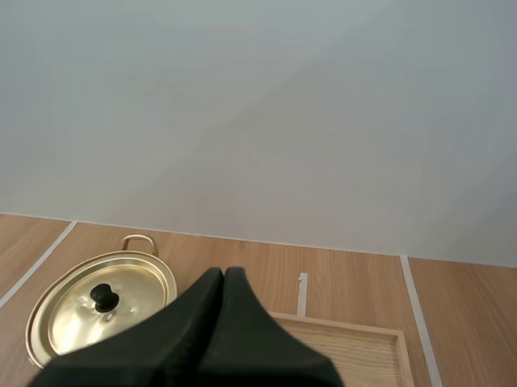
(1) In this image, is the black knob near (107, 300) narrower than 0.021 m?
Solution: No
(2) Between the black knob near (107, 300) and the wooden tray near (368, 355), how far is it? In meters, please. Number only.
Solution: 0.327
